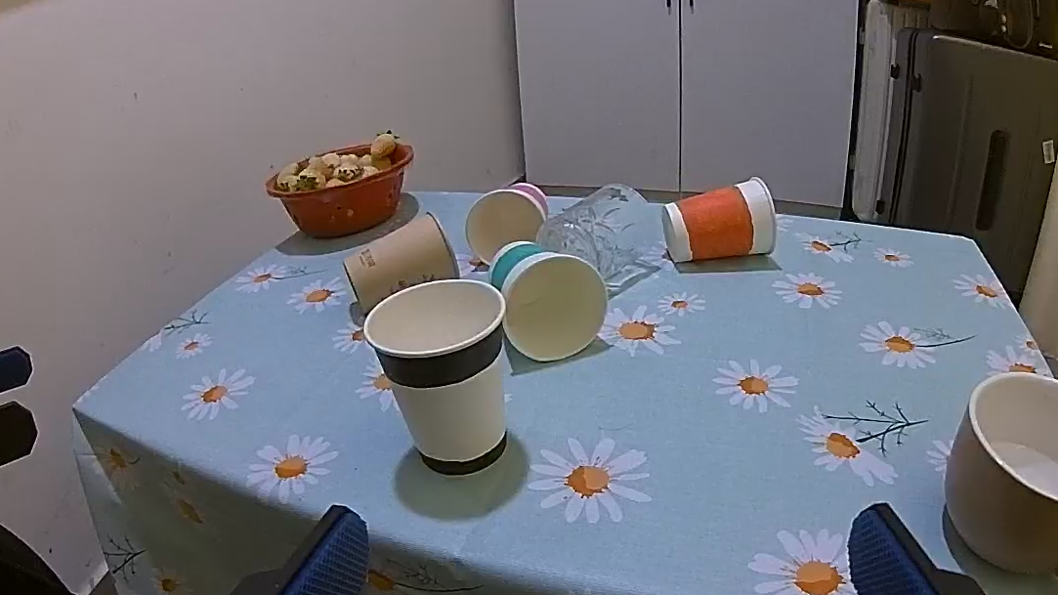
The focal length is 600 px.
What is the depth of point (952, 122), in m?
1.012
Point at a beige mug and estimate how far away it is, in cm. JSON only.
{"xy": [1037, 464], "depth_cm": 27.1}
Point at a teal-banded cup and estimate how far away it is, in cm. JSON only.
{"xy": [554, 296], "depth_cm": 40.1}
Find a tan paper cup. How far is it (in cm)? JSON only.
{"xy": [407, 257], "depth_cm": 46.9}
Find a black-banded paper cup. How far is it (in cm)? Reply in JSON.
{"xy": [429, 314], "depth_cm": 32.0}
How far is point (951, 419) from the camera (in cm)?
34.4
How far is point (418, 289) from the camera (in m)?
0.323
